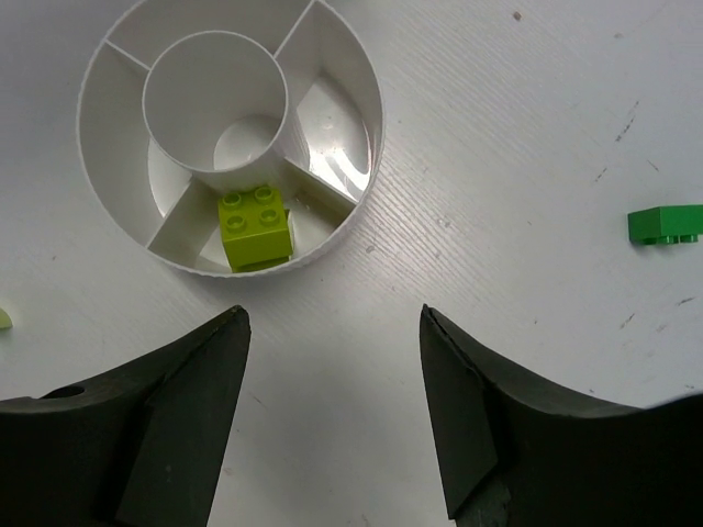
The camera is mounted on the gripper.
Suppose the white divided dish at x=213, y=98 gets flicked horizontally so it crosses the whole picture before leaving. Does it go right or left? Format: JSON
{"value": "right"}
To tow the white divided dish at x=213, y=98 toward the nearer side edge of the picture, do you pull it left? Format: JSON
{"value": "yes"}
